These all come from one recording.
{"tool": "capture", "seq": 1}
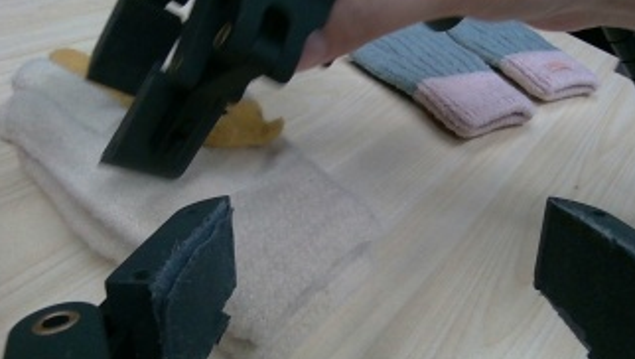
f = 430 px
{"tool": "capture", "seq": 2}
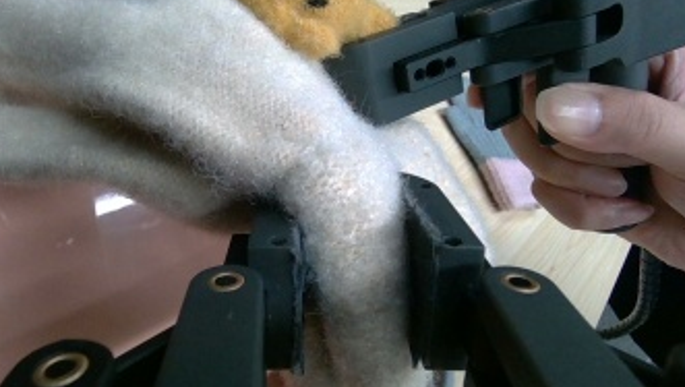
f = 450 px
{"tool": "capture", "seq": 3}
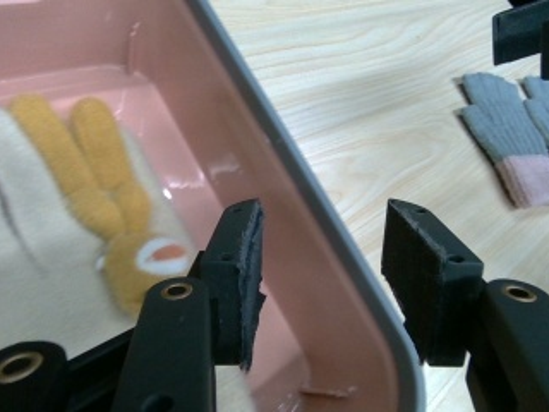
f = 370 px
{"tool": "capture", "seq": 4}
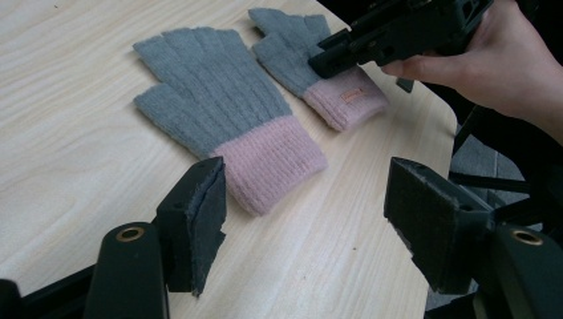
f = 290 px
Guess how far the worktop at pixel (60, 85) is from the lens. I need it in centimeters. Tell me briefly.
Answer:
Roughly 18.3 centimetres.
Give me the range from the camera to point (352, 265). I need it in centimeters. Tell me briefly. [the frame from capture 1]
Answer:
Looks like 19.3 centimetres.
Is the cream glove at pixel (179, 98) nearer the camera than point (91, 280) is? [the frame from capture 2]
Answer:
Yes.
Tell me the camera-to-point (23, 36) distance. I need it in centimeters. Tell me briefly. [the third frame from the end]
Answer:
It's roughly 8.1 centimetres from the lens.
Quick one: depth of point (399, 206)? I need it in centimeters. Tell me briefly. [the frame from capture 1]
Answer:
Depth: 23.1 centimetres.
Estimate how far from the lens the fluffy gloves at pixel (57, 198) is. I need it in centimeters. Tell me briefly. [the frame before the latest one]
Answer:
It's about 17.6 centimetres away.
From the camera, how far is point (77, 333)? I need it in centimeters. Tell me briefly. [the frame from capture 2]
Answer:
That's 18.2 centimetres.
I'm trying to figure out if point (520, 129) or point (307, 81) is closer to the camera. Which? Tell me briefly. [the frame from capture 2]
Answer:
The closer one is point (307, 81).
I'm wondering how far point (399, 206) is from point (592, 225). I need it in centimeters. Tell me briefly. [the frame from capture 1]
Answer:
I get 15.2 centimetres.
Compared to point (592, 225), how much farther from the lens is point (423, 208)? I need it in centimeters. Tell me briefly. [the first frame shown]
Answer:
Around 15.3 centimetres, I think.
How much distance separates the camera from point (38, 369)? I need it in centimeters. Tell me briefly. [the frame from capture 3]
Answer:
It's roughly 5.5 centimetres from the lens.
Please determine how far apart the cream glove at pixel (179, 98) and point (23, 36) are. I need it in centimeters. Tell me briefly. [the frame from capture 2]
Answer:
Around 3.5 centimetres, point to point.
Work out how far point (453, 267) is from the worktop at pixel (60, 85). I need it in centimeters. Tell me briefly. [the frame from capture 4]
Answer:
I'd say 22.8 centimetres.
